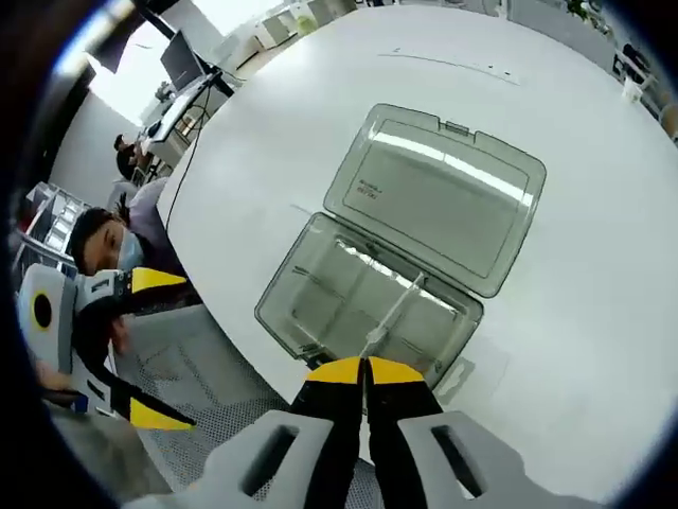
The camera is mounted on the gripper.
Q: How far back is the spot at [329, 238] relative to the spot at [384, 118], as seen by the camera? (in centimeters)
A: about 5.5 cm
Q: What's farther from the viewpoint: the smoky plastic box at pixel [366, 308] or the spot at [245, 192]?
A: the spot at [245, 192]
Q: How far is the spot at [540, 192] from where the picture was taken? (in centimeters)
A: about 12.0 cm
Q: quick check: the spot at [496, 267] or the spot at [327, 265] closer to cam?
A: the spot at [496, 267]
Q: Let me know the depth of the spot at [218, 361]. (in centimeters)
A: about 22.8 cm
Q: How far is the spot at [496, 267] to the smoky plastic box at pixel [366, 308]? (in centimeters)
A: about 12.1 cm
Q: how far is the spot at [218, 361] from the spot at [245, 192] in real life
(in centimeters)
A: about 24.9 cm
